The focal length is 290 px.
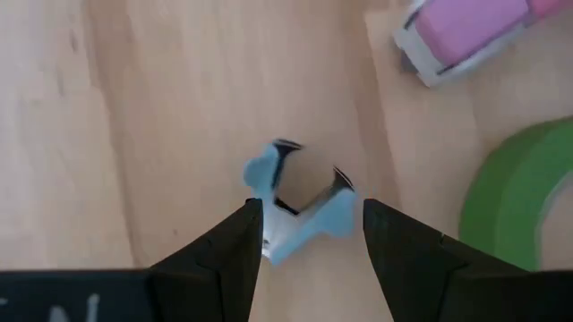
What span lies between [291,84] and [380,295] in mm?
119

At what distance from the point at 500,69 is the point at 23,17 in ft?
0.83

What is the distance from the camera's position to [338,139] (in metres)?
0.15

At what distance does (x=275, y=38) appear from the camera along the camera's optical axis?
5.96 inches

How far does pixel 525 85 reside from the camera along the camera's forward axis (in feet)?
0.50

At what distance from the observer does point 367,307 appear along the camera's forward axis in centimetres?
14.9

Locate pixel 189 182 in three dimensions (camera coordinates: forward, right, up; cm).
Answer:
(14.9, -5.1, -0.9)

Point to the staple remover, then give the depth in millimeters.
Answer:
[288,231], 130 millimeters

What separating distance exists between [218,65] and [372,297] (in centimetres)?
14.5

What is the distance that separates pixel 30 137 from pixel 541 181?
249mm

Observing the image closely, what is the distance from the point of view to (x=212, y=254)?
6.4 cm

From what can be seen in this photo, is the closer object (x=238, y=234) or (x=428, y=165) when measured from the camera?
(x=238, y=234)

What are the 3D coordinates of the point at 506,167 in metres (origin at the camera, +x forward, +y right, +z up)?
(0.137, 0.104, -0.002)

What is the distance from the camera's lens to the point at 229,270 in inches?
2.53

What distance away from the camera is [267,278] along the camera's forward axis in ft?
0.49

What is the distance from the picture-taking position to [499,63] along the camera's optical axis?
0.15m

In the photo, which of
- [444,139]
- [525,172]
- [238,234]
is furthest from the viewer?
[444,139]

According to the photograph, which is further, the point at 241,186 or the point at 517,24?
the point at 241,186
